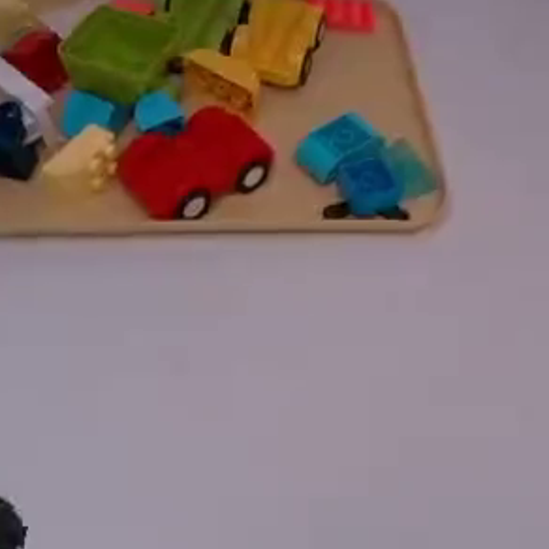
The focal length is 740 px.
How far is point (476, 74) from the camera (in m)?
0.632
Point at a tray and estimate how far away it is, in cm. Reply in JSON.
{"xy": [361, 76], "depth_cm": 59.9}
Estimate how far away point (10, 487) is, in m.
0.365
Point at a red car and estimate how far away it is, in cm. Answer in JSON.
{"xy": [215, 156], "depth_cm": 48.2}
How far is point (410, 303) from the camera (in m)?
0.474
